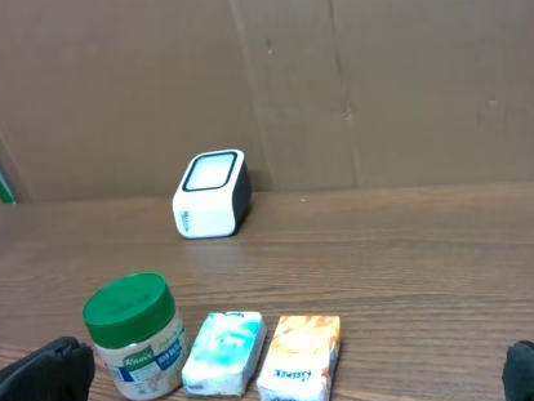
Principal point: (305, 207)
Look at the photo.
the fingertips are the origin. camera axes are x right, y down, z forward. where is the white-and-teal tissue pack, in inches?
[-2.6, 3.6, 9.0]
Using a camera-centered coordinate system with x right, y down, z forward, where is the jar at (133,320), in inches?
[-5.0, 3.3, 12.1]
